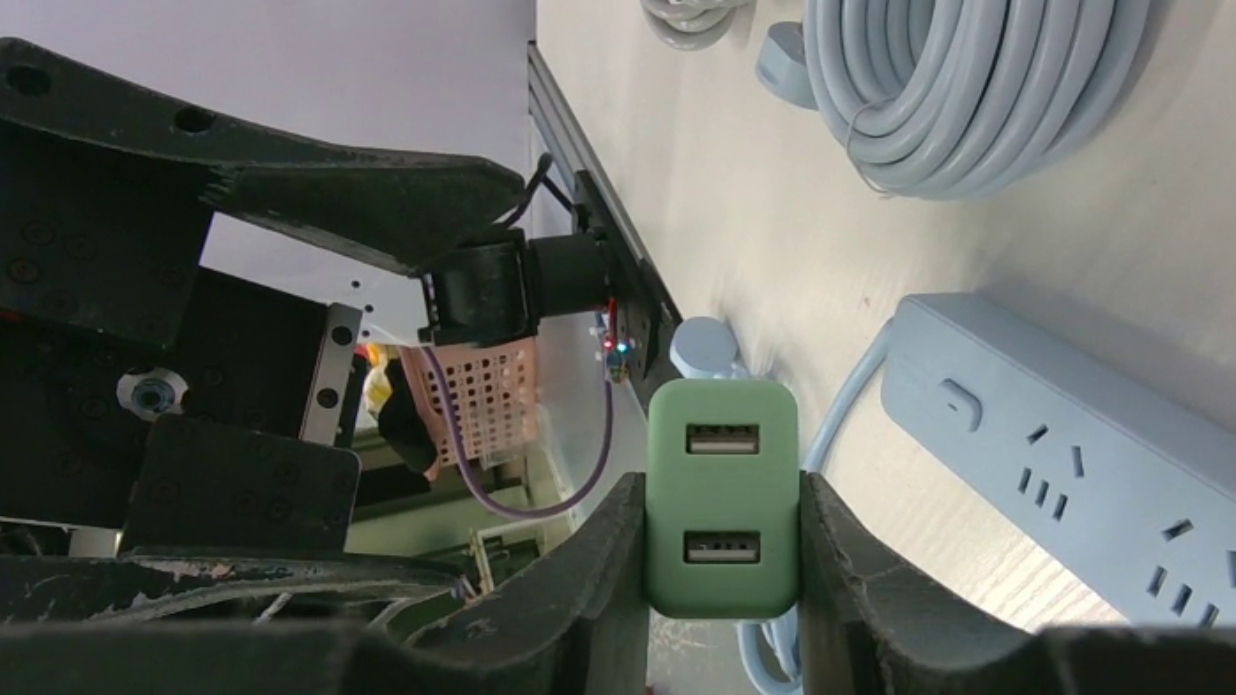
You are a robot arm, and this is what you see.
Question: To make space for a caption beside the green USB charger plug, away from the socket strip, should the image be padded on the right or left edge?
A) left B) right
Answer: A

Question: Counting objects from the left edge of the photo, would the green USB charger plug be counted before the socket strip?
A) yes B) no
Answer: A

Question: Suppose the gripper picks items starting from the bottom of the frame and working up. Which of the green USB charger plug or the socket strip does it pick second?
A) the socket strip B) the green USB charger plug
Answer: B

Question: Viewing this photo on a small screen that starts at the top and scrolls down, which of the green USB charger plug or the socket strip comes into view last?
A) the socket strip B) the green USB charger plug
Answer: A

